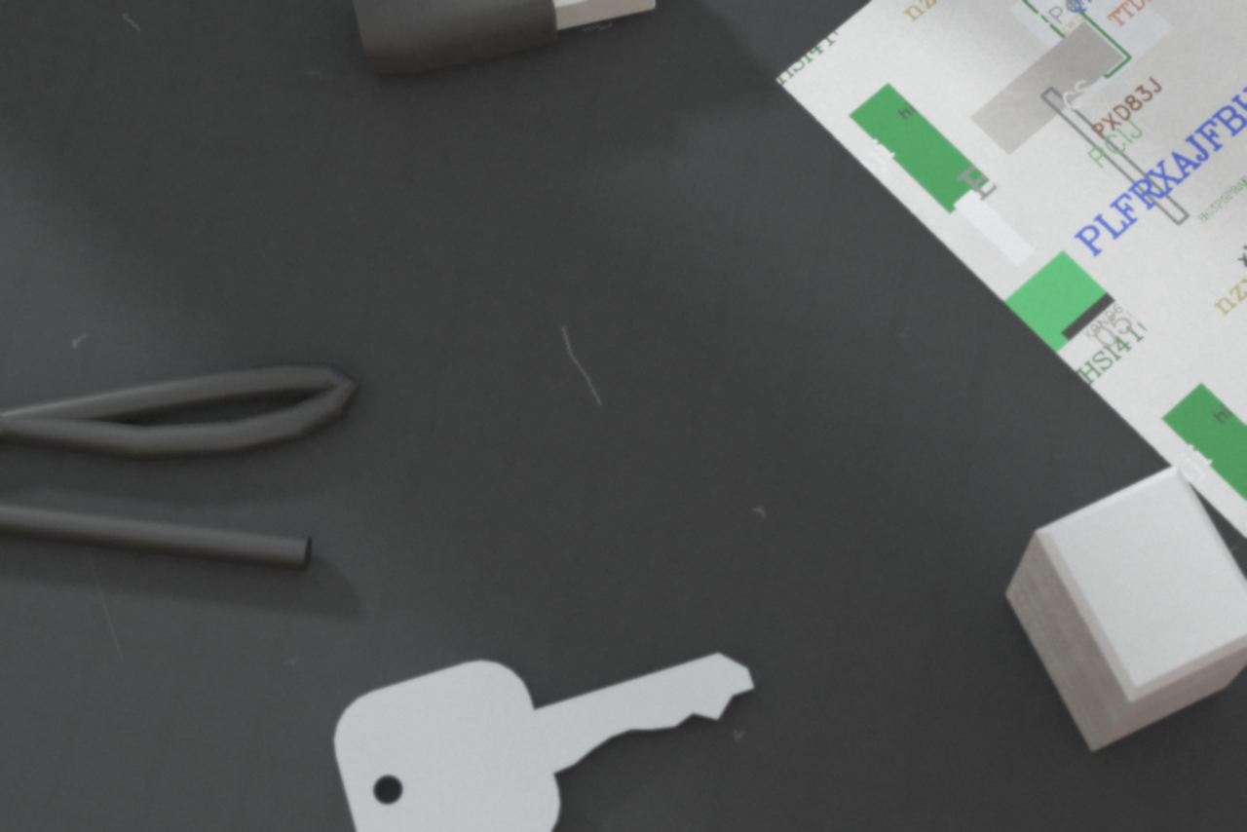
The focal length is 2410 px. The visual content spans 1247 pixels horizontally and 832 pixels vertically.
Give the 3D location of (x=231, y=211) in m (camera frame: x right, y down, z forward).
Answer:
(-0.057, -0.029, 0.348)

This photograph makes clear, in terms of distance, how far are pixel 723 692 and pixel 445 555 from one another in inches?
1.68

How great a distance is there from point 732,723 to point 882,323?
0.201ft

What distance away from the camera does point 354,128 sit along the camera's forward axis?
0.352 meters

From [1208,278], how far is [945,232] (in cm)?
3.8

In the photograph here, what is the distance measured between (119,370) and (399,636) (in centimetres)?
5.6

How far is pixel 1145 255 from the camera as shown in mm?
342

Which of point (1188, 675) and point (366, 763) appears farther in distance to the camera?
point (366, 763)

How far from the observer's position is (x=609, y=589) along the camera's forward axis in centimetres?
32.8

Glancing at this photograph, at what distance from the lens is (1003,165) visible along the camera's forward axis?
34.8cm

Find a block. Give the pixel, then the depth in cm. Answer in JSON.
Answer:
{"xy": [1133, 607], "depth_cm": 29.3}

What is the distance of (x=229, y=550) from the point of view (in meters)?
0.326

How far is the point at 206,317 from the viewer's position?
0.343 m

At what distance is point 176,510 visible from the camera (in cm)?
33.3

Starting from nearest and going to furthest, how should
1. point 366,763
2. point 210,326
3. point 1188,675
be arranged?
point 1188,675, point 366,763, point 210,326

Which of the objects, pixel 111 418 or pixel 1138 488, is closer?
pixel 1138 488

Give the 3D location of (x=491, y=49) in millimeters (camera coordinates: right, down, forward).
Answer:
(-19, -53, 350)

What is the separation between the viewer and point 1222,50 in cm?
35.3
